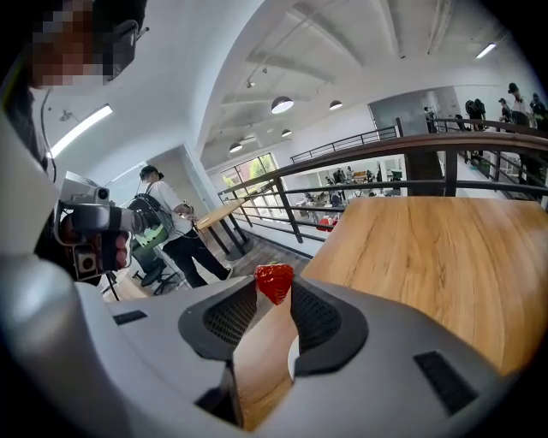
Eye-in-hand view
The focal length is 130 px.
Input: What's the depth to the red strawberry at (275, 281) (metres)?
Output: 0.10 metres from the camera.
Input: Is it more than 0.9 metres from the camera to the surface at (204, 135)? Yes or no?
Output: yes
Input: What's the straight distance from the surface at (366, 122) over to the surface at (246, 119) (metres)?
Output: I'd say 4.33 metres.
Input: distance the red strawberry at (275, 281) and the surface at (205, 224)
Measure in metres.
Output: ~1.56 metres
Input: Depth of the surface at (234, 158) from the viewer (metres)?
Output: Estimated at 4.82 metres.
